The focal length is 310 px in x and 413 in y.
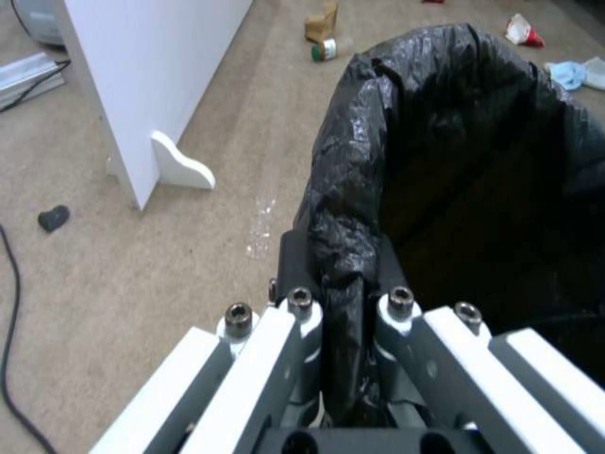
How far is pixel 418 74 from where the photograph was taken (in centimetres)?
12.8

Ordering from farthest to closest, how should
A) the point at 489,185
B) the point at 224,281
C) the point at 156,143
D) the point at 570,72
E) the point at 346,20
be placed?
1. the point at 346,20
2. the point at 570,72
3. the point at 156,143
4. the point at 224,281
5. the point at 489,185

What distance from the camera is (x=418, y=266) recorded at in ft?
0.65

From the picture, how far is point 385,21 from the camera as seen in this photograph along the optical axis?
1.42 m

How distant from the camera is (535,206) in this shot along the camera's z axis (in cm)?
16.8

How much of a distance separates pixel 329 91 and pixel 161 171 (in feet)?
1.92

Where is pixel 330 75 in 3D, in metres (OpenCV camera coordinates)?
(0.100, -0.412, 1.119)

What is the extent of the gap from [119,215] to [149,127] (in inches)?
6.78

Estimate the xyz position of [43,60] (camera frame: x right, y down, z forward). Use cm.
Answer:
(-89.0, -42.4, 103.6)

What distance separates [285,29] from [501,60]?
1.34 meters

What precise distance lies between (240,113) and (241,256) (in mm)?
445

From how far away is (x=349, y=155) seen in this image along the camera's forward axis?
0.11 meters

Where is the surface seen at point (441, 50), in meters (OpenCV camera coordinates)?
(0.060, -0.057, 0.132)

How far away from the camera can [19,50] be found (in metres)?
1.16

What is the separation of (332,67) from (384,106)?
3.666 ft

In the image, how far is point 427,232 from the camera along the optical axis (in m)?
0.19

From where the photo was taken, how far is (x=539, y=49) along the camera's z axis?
1.30 metres

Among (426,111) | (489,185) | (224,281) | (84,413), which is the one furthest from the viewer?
(224,281)

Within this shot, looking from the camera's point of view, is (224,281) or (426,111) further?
(224,281)

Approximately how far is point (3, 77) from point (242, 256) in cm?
96.5

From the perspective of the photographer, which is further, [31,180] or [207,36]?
[207,36]

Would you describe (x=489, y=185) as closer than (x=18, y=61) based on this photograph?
Yes

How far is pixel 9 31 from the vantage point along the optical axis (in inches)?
49.04
